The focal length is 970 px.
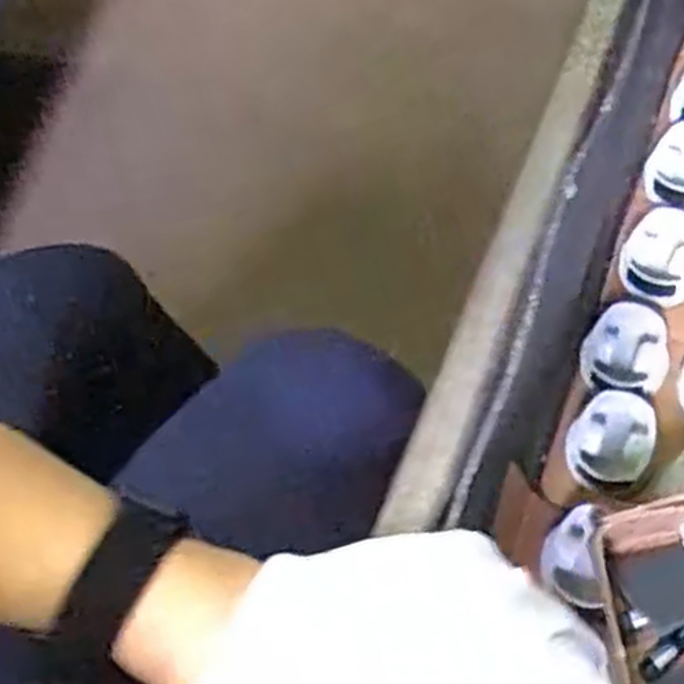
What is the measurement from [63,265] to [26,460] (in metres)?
0.36

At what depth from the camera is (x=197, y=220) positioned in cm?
152.0

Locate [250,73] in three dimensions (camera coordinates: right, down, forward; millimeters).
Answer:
(-133, -398, 1442)

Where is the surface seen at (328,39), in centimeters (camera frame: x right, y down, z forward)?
(-1.8, -42.8, 136.0)

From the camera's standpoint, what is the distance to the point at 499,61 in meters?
1.45

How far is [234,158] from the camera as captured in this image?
4.932ft

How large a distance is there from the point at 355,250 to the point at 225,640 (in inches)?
48.76

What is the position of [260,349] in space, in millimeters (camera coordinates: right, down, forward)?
(-41, 3, 517)

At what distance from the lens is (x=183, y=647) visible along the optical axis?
1.061ft

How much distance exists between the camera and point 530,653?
32.3 cm

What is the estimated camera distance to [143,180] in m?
1.52

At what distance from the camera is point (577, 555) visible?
2.458 feet

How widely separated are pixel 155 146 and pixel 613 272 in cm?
85.2

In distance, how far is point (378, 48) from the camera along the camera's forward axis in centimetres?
132.2

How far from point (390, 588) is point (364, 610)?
1.1cm

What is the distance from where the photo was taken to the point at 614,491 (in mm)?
780

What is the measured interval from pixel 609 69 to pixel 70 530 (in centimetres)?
29.7

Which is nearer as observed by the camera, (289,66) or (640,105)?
(640,105)

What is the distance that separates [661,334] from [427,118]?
66.8 centimetres
